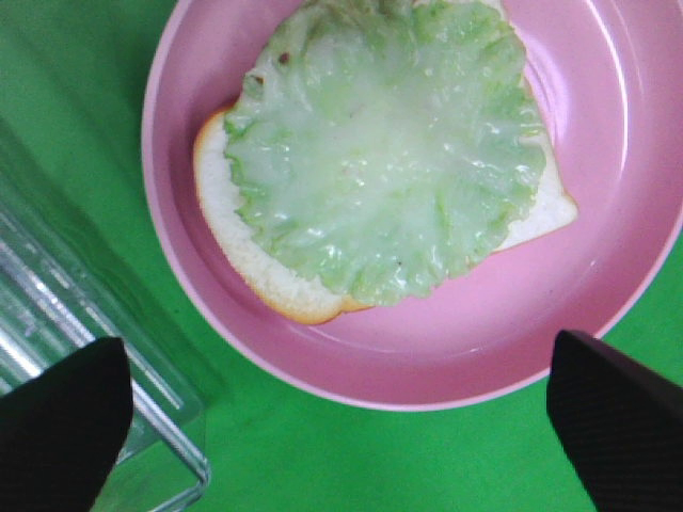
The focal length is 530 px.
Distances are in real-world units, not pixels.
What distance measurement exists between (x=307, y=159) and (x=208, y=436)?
0.152 m

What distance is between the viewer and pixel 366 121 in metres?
0.190

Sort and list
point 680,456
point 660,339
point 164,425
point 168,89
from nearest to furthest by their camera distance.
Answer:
point 680,456 < point 168,89 < point 164,425 < point 660,339

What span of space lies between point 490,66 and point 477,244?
0.224 ft

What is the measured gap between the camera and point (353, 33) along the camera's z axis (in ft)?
0.600

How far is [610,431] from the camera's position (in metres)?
0.099

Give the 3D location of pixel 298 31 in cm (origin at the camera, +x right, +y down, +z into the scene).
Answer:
(-1.4, -7.0, 18.3)

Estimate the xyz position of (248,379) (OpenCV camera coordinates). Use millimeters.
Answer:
(-43, 69, 250)

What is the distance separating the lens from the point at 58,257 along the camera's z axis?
0.224 meters

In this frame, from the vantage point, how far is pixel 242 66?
19.2 centimetres

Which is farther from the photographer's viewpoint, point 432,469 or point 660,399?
point 432,469

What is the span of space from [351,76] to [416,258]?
7.5 centimetres

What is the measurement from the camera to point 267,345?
21.7cm

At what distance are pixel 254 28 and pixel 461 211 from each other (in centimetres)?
10.2

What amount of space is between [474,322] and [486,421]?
0.204 ft

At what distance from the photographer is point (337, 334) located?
0.234 metres

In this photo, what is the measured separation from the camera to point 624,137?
218mm

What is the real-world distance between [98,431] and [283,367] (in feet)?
0.372

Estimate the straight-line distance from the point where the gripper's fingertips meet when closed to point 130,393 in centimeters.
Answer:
4.8

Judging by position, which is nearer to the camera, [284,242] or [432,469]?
[284,242]

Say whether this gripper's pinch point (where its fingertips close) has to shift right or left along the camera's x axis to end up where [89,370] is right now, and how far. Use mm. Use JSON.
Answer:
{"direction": "left", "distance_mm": 48}

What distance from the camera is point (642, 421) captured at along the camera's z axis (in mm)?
89

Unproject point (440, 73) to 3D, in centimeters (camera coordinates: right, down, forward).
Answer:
(3.6, -5.7, 18.7)

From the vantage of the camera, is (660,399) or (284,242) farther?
(284,242)

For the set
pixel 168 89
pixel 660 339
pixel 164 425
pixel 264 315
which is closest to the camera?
pixel 168 89

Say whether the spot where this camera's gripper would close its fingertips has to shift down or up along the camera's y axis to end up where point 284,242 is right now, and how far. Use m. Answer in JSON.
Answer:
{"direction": "up", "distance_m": 0.028}

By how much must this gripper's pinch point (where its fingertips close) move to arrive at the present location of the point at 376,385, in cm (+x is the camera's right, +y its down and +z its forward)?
(1.6, 3.4, 10.7)
